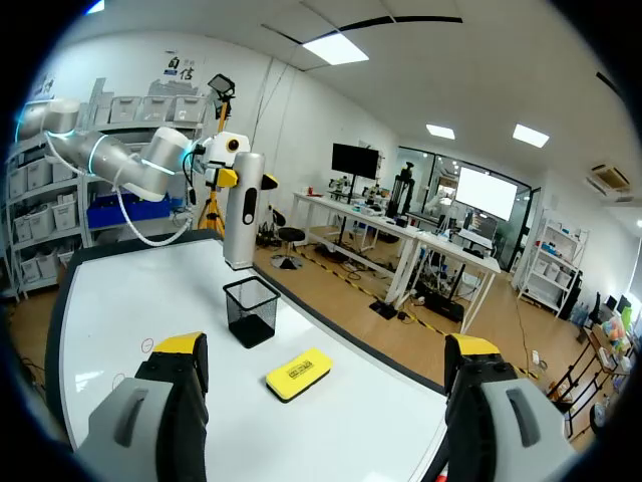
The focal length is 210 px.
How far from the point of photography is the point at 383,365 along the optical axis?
1.146ft

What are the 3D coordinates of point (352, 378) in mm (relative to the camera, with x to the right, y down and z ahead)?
(46, 229, 313)

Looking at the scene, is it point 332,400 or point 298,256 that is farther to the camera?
point 298,256

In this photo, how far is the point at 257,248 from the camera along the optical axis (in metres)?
2.62

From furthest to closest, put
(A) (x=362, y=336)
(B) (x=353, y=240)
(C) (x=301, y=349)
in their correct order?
(B) (x=353, y=240), (A) (x=362, y=336), (C) (x=301, y=349)

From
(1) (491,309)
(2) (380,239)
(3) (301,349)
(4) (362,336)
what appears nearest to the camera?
(3) (301,349)

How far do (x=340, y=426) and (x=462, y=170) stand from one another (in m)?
2.16

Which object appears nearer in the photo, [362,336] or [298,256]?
[362,336]

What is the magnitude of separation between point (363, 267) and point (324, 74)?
2988 mm

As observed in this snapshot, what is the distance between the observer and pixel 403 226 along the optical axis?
1.85 meters

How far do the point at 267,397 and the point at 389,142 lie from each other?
5.86 meters

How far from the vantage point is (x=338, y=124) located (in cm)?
339.8

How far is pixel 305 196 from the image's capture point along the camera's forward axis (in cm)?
243.1

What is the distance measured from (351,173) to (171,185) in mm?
2121

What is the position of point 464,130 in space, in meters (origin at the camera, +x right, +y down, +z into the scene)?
(2.750, -2.295, 3.061)

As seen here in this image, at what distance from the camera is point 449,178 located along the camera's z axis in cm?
488.8

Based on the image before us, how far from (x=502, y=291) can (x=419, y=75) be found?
3.63 metres

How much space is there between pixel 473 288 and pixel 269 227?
2.99 m

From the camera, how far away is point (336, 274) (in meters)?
2.38

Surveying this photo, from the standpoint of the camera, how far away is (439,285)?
7.966ft

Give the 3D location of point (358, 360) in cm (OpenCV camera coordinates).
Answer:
(6.1, 21.7, 35.5)

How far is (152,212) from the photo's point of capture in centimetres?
139.8
